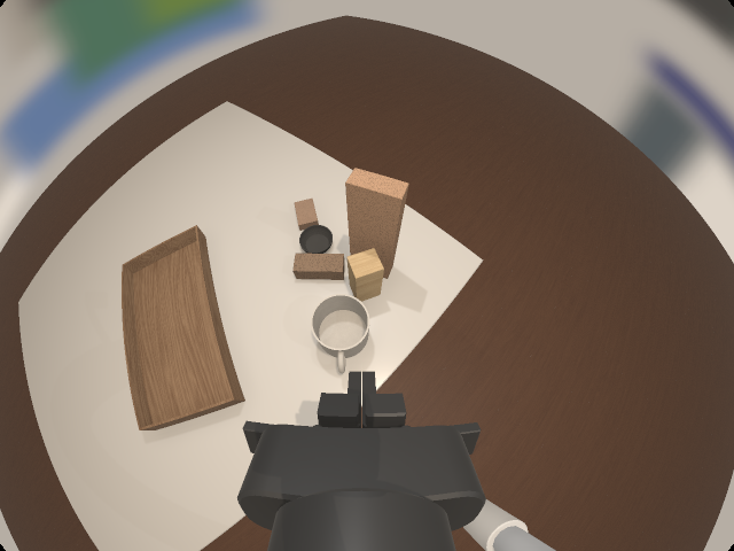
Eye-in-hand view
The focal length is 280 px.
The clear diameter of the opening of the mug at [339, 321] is 90 millimetres.
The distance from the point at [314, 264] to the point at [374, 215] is 187 millimetres.
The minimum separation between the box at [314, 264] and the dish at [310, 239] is 8 millimetres.
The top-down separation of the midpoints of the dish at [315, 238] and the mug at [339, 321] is 203 millimetres.
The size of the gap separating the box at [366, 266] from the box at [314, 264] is 15 millimetres.
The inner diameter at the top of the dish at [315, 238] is 68 millimetres.
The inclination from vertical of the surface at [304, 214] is 90 deg.
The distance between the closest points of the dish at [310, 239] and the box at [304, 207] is 13 millimetres.
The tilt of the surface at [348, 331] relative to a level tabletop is 0 deg.
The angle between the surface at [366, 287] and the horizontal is 90 deg.
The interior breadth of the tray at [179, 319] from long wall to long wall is 230 millimetres.
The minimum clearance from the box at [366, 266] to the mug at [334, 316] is 17 millimetres.
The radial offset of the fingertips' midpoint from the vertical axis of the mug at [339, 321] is 127 millimetres.
